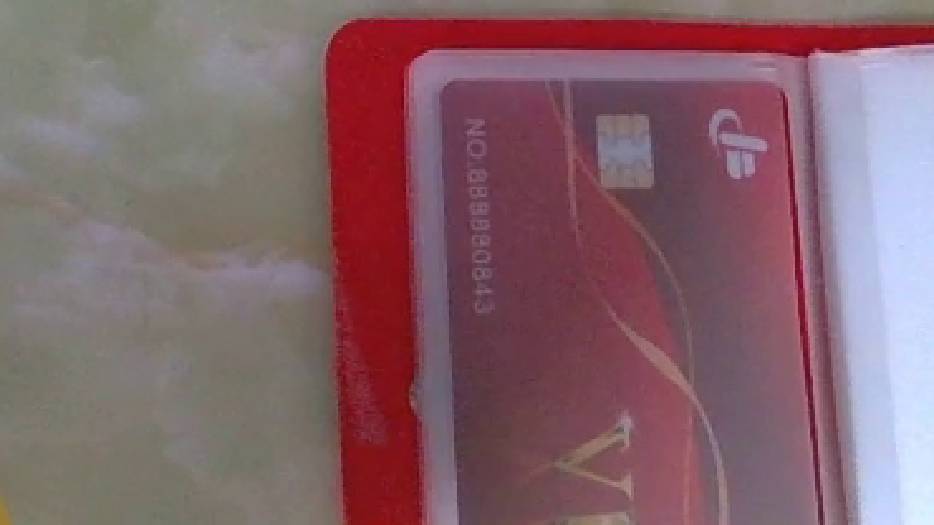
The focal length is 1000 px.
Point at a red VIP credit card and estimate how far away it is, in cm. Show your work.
Pixel: (609, 261)
Edges: (425, 396), (805, 365)
Apparent size = sqrt((805 - 425)^2 + (396 - 365)^2) = 381 px
True size ≈ 5.6 cm
Distance = focal length * true size / apparent size = 1000 * 5.6 / 381 = 14.7 cm
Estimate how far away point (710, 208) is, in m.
0.146
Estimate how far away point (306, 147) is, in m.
0.144
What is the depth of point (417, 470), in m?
0.139
